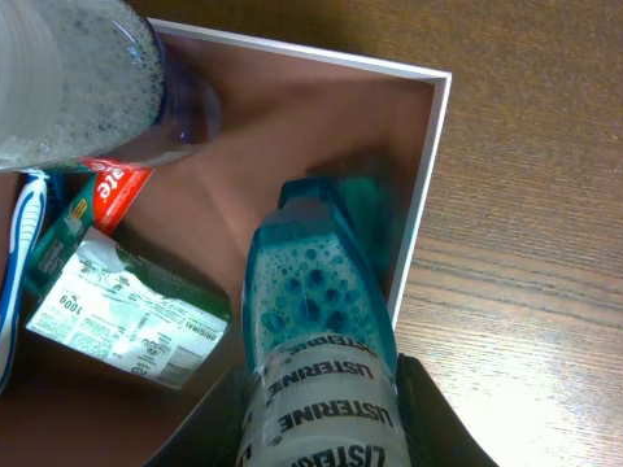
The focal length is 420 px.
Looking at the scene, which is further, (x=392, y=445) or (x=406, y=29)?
(x=406, y=29)

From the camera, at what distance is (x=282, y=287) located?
0.097 m

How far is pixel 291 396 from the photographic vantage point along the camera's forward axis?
71mm

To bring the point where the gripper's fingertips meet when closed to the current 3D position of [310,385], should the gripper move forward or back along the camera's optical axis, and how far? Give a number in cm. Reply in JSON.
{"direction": "back", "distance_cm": 2.3}

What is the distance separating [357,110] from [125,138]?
13.5 cm

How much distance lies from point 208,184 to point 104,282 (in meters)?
0.072

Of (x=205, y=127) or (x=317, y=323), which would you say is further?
(x=205, y=127)

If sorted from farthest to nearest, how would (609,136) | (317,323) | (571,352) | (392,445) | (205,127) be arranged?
(571,352) → (609,136) → (205,127) → (317,323) → (392,445)

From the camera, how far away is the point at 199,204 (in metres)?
0.230

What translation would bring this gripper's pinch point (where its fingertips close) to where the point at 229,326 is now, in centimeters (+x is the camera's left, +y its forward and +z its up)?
(4.2, 13.0, -1.5)

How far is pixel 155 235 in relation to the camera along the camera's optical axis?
234 mm

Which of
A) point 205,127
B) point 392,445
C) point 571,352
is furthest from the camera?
point 571,352

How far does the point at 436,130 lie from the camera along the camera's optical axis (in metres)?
0.131

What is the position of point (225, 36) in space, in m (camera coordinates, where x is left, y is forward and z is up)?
(0.027, 0.132, 0.062)

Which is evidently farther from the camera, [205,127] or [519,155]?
[519,155]

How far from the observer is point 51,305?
0.638ft

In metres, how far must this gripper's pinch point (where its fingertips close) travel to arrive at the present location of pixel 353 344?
0.020

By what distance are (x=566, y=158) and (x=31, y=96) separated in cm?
23.7

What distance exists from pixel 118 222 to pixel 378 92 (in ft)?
0.516

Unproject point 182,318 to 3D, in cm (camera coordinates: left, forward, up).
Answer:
(6.7, 21.6, -4.4)

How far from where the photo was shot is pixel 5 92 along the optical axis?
0.083m

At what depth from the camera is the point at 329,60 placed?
13.5 cm

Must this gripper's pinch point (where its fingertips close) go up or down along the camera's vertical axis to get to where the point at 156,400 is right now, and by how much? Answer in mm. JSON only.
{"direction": "down", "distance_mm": 65}

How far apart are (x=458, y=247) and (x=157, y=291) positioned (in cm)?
16.2

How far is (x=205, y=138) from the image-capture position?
0.203 m

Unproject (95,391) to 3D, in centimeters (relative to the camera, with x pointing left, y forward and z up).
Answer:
(12.9, 24.7, -9.4)

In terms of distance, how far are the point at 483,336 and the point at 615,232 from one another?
0.298ft
